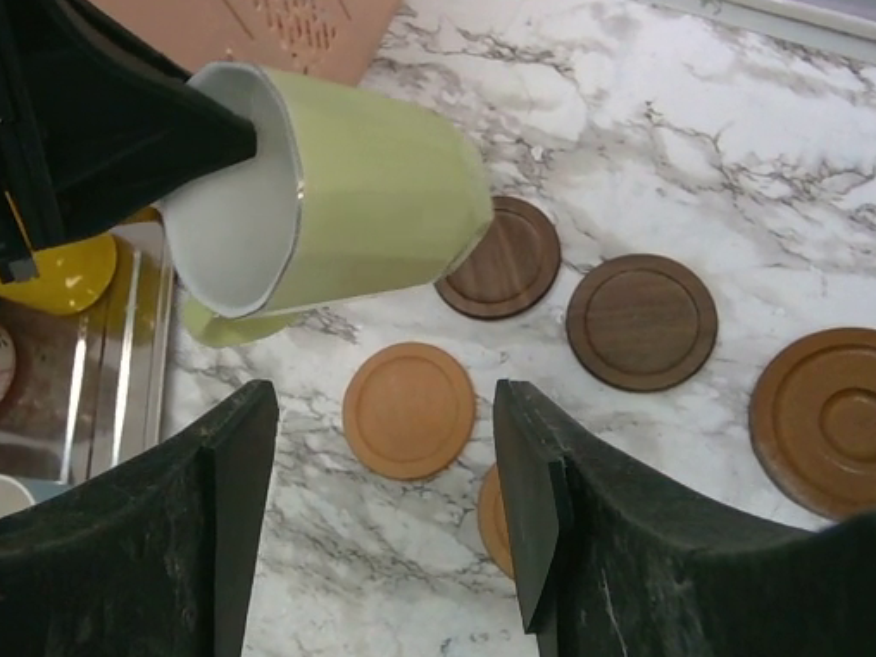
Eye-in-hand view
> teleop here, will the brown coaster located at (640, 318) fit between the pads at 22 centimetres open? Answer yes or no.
yes
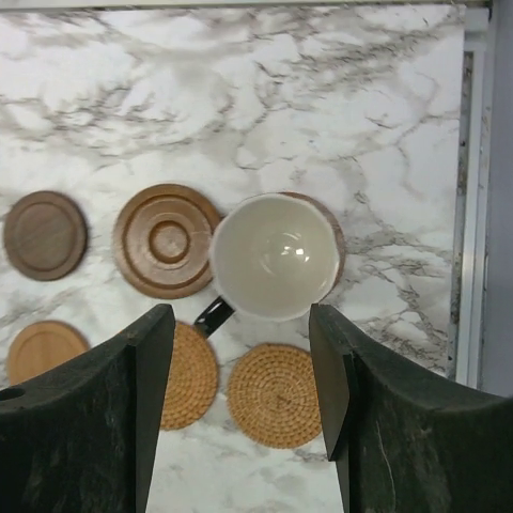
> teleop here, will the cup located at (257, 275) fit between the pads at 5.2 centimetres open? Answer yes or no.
no
